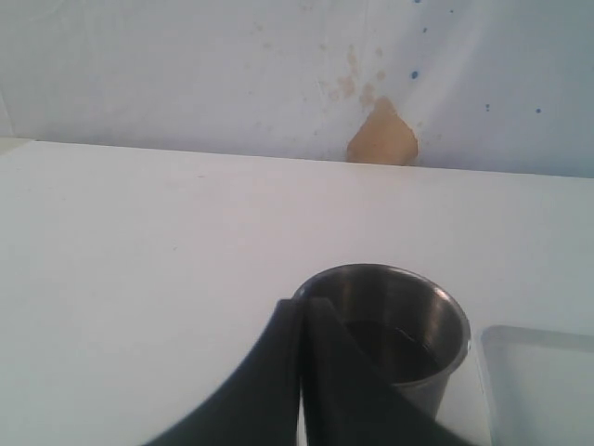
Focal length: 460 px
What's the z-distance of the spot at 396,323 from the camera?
271 millimeters.
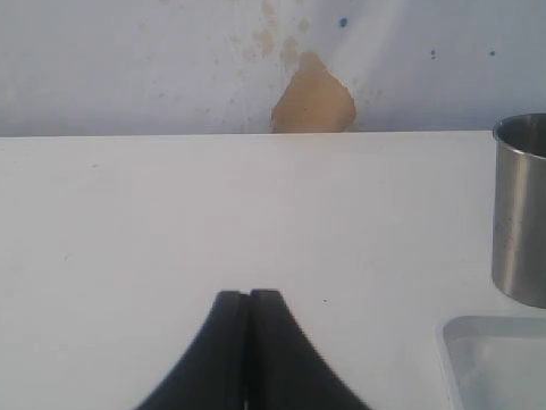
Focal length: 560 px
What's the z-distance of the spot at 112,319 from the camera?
417 millimeters.
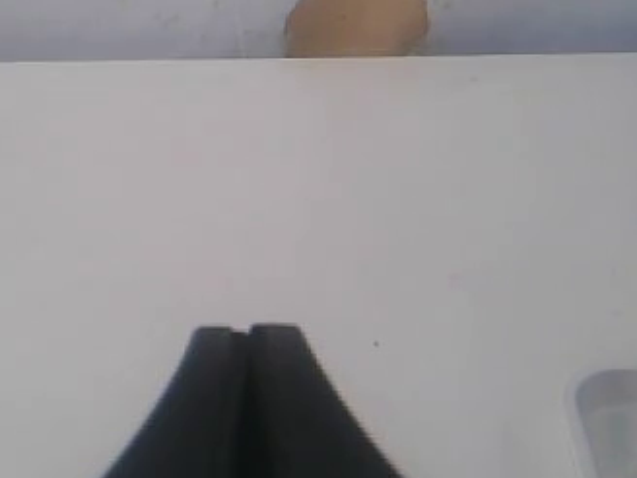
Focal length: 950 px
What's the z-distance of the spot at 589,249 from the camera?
510 millimeters.
